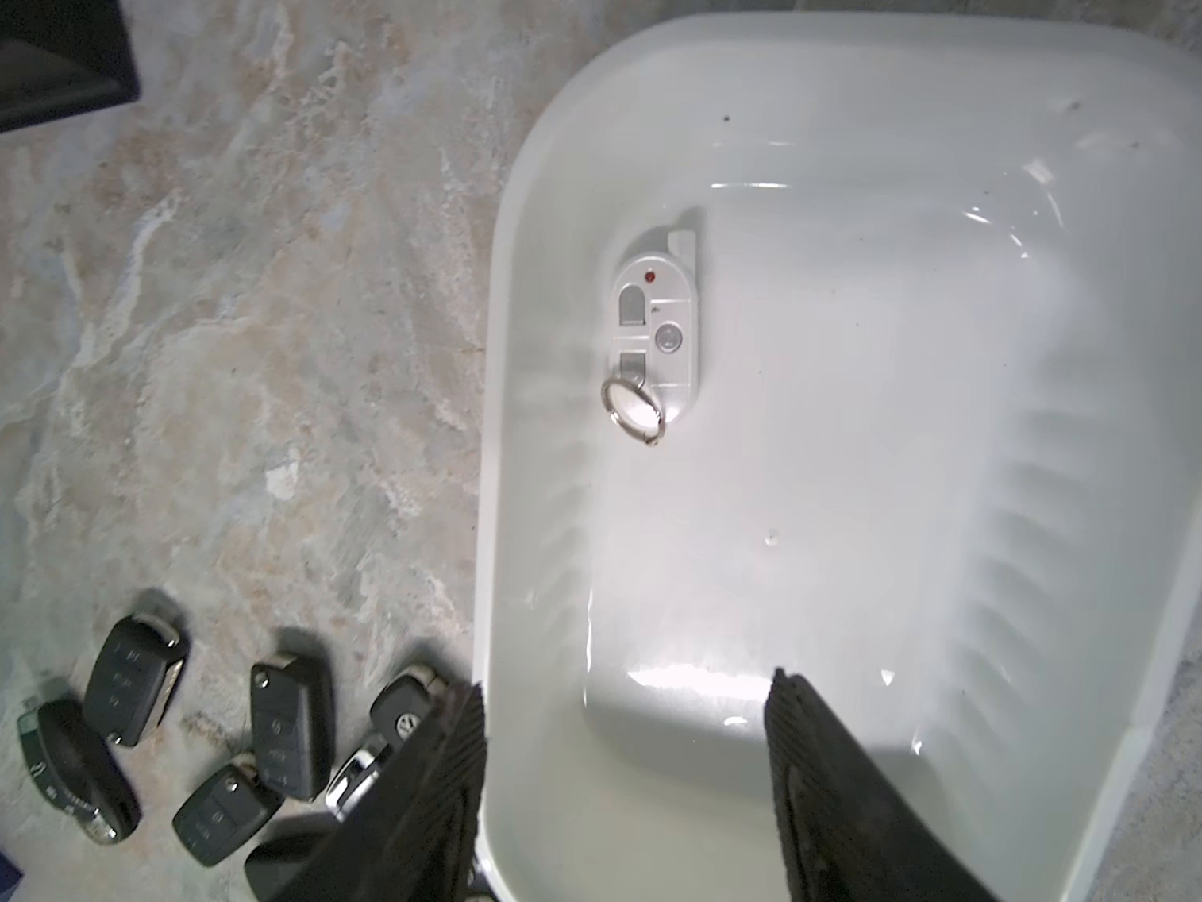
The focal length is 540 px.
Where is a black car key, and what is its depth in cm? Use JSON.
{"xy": [140, 660], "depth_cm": 24.1}
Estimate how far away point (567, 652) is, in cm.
20.4
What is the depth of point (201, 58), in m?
0.202
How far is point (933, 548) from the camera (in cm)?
18.0
